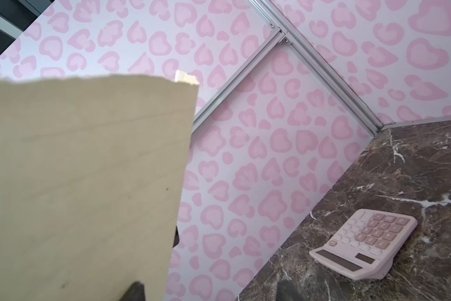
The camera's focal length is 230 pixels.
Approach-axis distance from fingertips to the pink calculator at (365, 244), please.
21.2 centimeters
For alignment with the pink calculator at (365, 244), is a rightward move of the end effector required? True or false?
True
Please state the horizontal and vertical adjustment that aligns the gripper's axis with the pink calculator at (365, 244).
Right: 26.5 centimeters; down: 22.8 centimeters
